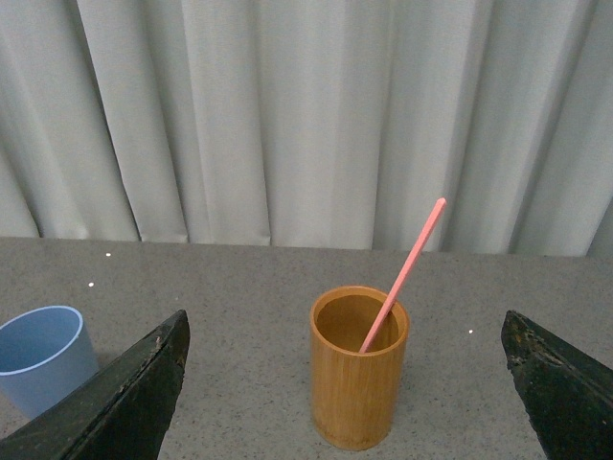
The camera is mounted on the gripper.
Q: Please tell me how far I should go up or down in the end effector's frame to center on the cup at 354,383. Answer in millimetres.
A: You'd move 181 mm down.
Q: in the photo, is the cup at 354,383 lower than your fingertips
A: Yes.
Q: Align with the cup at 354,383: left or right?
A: For the cup at 354,383, it's right.
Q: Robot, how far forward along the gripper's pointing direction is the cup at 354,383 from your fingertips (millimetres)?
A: Something like 124 mm.
